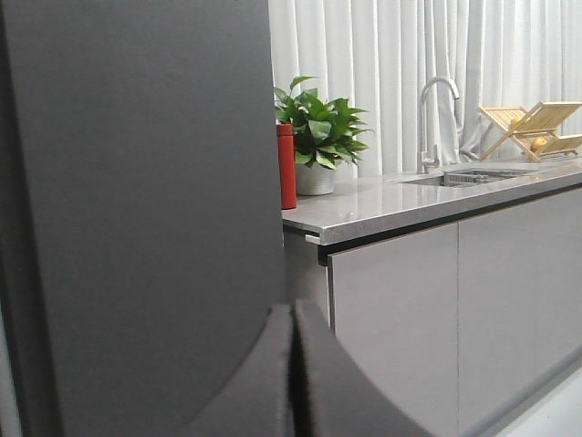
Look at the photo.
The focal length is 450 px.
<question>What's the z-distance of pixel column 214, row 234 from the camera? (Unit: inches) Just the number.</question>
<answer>28.1</answer>
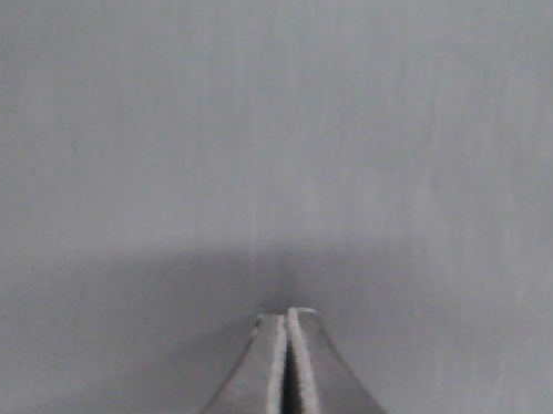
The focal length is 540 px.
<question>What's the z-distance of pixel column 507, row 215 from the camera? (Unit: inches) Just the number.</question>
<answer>5.1</answer>
